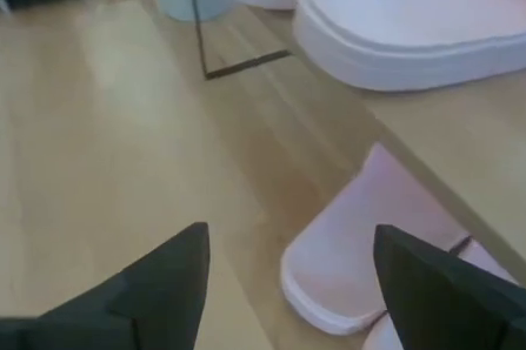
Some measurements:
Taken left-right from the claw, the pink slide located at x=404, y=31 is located 58 millimeters right.
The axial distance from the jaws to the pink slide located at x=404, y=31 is 96 millimeters.
